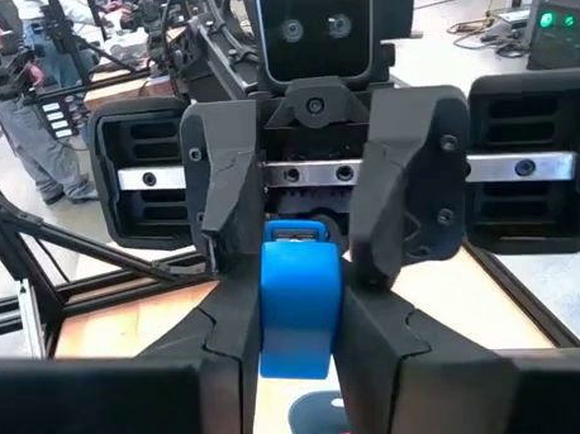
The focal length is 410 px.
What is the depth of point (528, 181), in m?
0.154
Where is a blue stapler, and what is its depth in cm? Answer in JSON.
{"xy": [299, 299], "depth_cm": 8.7}
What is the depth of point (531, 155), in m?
0.142
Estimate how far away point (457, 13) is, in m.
4.875
